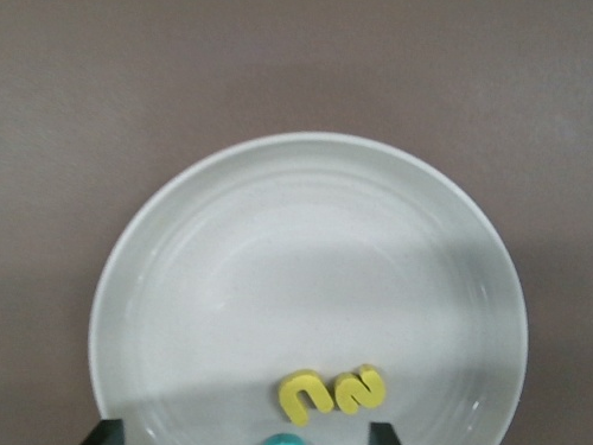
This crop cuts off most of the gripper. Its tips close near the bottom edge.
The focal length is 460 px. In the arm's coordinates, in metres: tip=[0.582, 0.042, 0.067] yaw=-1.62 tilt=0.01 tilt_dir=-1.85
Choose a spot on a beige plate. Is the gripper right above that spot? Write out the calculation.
Beige plate: pixel (195, 256)
Spot straight below the gripper: (256, 374)
Offset right in the picture ≈ -0.028 m
Offset up in the picture ≈ 0.060 m
Picture right, in the arm's axes = (cos(yaw), sin(yaw)) = (cos(-1.62), sin(-1.62)) = (-0.049, -0.999)
Picture up, in the arm's axes = (-sin(yaw), cos(yaw)) = (0.999, -0.049)
Move = offset right × picture right + offset up × picture up = -0.028 × (-0.049, -0.999) + 0.060 × (0.999, -0.049) = (0.061, 0.025) m
Target = tip + move = (0.582, 0.042) + (0.061, 0.025) = (0.643, 0.067) m
Length of the move = √(0.061² + 0.025²) = 0.066 m
Lined up (within 0.02 m)? 0.066 ≥ 0.02, so no
